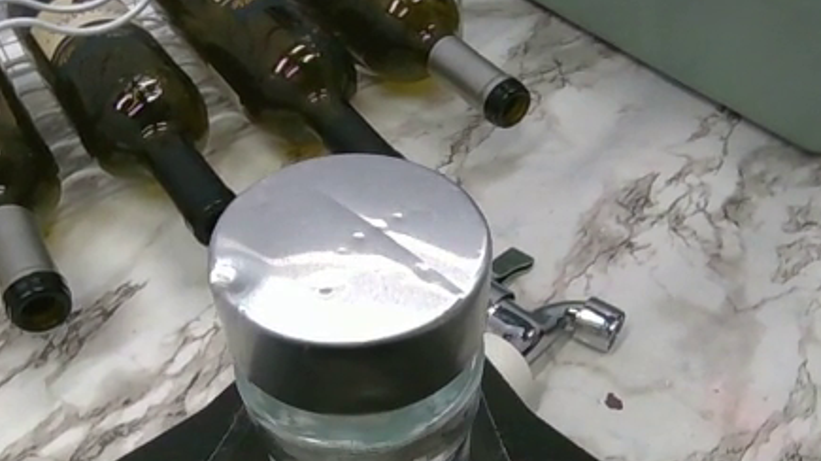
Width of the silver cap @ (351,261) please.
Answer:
3.4 cm.
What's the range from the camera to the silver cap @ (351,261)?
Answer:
9.2 cm.
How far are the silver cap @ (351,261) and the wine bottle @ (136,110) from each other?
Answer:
36.2 cm.
